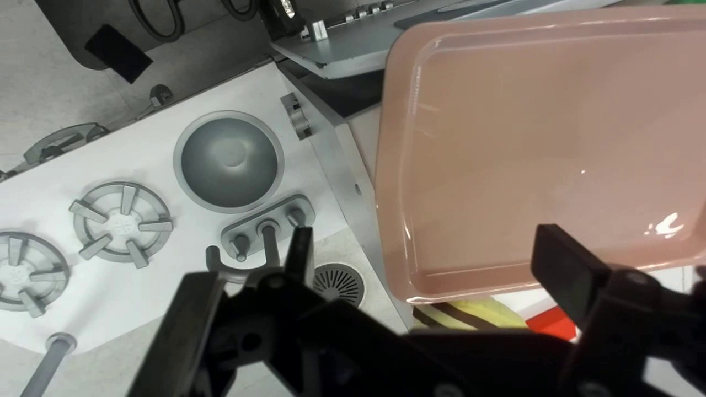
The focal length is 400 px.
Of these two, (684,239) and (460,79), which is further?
(684,239)

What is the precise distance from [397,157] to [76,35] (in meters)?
0.278

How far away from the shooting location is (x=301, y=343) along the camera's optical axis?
0.098 meters

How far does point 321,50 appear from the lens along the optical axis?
0.298 metres

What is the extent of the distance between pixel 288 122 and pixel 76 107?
25.15 inches

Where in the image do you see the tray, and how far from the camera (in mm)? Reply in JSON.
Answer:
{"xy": [540, 154], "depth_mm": 214}

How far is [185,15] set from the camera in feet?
1.046

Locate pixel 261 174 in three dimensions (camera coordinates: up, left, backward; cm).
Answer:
(3.8, 14.3, -64.2)

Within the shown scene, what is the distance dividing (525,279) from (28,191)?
647 millimetres

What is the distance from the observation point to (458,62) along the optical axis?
0.183 metres

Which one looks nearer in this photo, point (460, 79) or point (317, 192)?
point (460, 79)

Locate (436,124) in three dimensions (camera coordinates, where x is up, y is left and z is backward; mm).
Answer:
(35, -40, -191)

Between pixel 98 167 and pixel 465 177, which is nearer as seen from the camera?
pixel 465 177

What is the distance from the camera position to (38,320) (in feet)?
2.085

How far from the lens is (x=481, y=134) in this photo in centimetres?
20.0

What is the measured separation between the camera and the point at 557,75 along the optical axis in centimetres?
19.7

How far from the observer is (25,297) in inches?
23.78

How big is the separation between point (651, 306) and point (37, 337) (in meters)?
0.817
